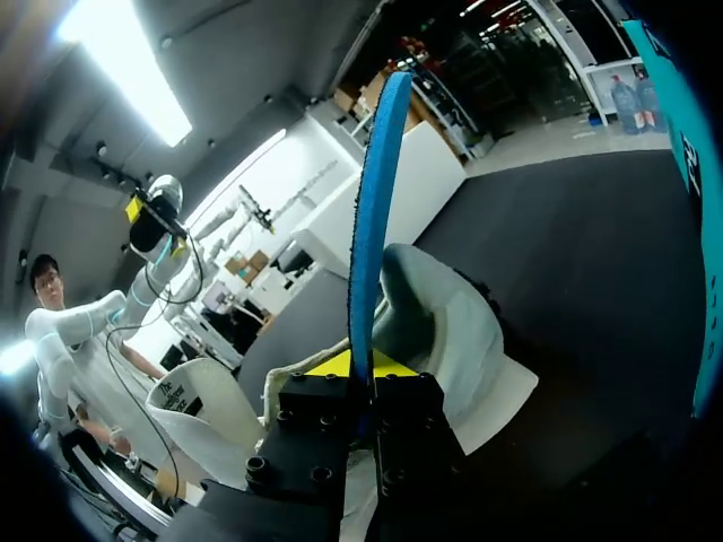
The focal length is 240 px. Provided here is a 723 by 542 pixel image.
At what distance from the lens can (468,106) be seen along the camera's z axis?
8.585ft

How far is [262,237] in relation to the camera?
4.24 m

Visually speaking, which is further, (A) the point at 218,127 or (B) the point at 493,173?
(A) the point at 218,127

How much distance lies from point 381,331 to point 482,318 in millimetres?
59

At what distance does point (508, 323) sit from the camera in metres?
0.16

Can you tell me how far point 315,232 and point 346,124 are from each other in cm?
530.8

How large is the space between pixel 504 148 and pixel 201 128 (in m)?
4.70

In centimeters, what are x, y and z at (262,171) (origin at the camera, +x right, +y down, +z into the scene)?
(-206.9, -196.3, 433.7)

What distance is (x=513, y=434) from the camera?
97 mm

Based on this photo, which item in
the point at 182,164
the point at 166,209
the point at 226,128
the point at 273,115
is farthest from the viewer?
the point at 273,115

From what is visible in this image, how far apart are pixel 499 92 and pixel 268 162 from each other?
4.58m

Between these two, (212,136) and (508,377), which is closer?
(508,377)

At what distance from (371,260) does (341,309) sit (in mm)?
333

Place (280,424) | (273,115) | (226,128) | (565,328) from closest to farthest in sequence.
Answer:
1. (280,424)
2. (565,328)
3. (226,128)
4. (273,115)

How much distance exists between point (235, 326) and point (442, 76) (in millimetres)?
5253

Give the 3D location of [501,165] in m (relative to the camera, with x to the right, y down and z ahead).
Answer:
(1.477, -1.087, 2.101)

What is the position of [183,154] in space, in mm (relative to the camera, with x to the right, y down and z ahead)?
(-3249, -2034, 3059)

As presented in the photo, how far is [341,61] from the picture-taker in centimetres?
314.1

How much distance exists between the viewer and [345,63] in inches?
126.78

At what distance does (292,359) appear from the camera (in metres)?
0.40

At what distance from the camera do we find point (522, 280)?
18.0 cm

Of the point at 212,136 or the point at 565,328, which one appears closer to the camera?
the point at 565,328

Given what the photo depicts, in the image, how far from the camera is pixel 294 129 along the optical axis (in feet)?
14.39
